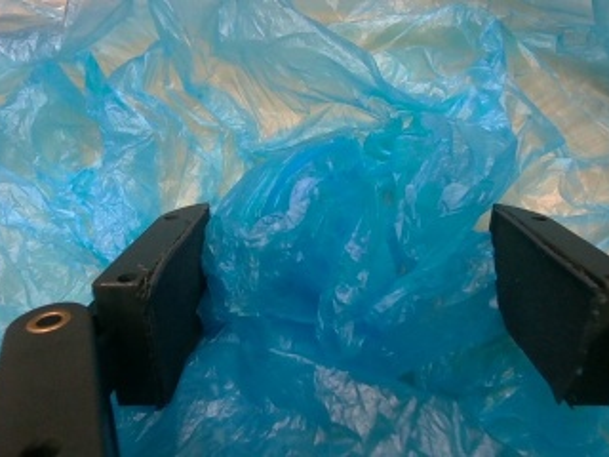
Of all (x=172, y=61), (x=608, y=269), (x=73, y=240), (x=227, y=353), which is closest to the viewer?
(x=608, y=269)

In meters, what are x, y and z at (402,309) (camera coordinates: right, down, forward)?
(0.022, 0.018, 0.092)

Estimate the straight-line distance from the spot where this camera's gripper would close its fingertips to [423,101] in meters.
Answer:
0.060

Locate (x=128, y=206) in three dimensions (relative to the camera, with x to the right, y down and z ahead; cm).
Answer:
(-5.4, -0.7, 12.8)

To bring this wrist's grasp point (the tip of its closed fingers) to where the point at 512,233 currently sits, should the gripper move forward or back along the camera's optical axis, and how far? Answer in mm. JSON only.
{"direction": "back", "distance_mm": 19}

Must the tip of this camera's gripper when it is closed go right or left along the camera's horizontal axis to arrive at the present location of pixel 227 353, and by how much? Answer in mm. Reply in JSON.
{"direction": "left", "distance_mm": 31}

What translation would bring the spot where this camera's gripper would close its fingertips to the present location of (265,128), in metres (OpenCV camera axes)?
(-0.027, -0.037, 0.032)

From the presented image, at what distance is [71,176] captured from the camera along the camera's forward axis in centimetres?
13.9

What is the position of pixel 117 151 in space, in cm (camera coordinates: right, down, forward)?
(-6.4, -2.6, 14.3)

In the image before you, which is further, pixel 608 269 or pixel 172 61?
pixel 172 61

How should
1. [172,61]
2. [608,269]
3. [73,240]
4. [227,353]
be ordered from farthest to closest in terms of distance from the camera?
[172,61], [73,240], [227,353], [608,269]

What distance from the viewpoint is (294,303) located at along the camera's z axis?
0.096m

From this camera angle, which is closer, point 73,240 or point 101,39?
point 73,240

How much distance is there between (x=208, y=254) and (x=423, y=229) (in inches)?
2.04

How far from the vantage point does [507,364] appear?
0.305 ft

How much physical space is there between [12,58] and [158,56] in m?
0.059

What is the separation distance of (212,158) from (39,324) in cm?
7.9

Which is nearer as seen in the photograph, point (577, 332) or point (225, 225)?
point (577, 332)

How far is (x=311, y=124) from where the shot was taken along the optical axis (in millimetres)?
141

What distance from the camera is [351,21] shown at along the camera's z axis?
162 mm

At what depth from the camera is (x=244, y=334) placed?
0.317 feet

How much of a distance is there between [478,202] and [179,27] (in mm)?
133

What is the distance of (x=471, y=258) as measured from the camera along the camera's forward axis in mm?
100

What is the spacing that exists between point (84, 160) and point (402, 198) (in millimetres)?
109

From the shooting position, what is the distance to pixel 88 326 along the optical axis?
0.068 meters

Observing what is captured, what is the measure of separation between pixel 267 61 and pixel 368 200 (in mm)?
87

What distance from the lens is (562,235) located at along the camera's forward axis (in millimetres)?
84
